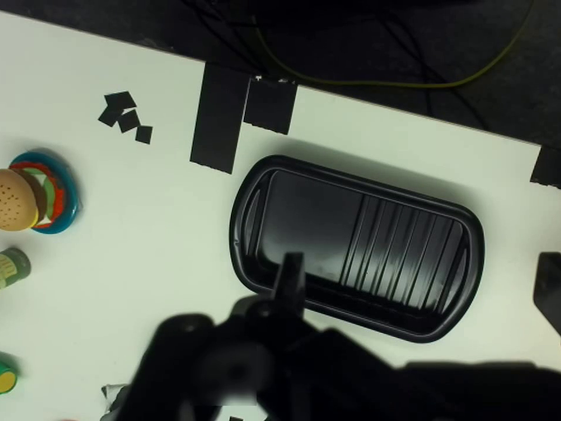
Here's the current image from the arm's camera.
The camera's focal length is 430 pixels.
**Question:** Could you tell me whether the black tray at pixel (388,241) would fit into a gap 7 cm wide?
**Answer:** no

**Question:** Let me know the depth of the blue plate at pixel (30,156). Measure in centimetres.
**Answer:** Estimated at 49.4 cm.

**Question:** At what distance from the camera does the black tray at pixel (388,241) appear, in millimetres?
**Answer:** That's 447 mm.

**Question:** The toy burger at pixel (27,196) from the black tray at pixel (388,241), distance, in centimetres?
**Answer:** It's about 38.8 cm.

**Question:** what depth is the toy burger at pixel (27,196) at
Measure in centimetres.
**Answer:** About 45.9 cm.

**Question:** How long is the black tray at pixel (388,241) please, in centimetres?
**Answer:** Probably 25.6 cm.

